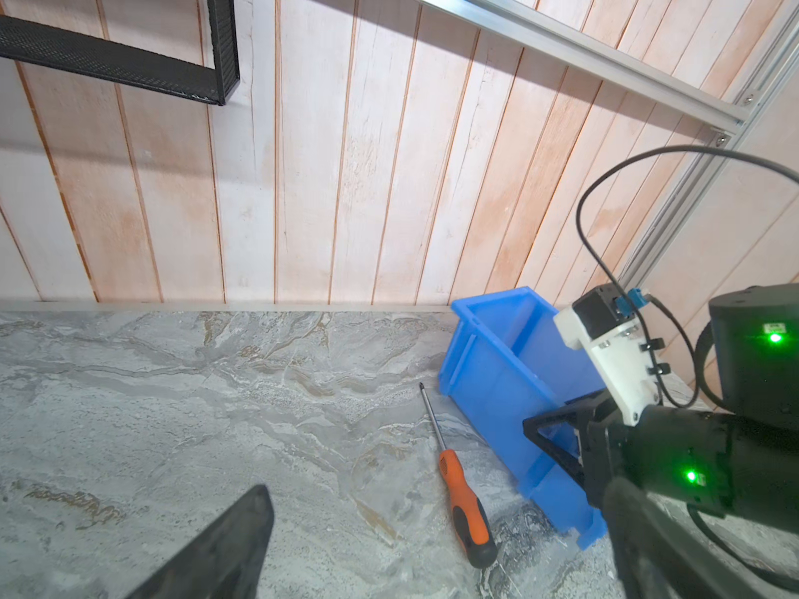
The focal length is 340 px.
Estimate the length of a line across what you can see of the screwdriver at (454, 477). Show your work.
Physical size ≈ 18.4 cm
Endpoints: (425, 391), (485, 567)
Size in the image = sqrt((485 - 425)^2 + (567 - 391)^2) = 186 px
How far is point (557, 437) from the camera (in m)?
0.308
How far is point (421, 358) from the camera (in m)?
0.472
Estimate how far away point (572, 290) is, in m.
0.729
